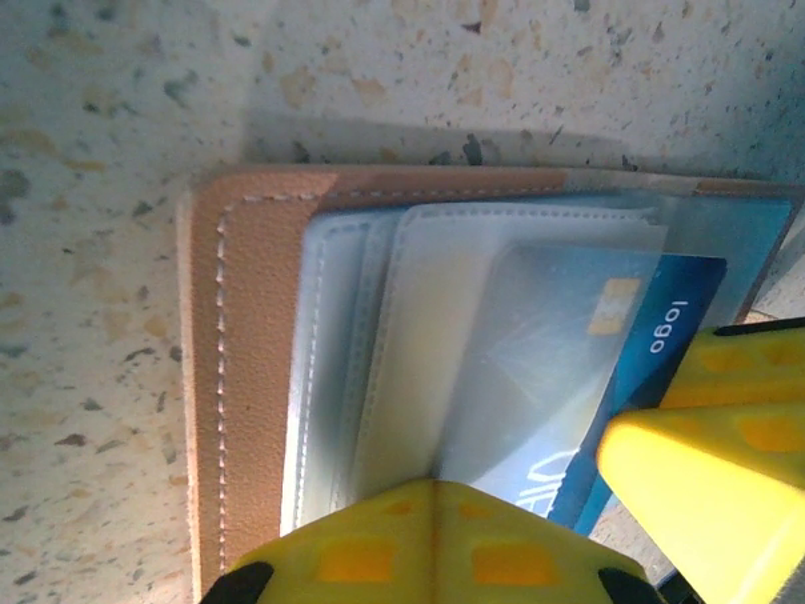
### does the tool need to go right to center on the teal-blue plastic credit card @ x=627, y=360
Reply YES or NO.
YES

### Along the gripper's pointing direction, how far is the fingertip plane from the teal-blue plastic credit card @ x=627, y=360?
1.9 centimetres

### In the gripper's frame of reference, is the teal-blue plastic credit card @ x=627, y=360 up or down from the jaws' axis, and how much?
up: 2.0 centimetres

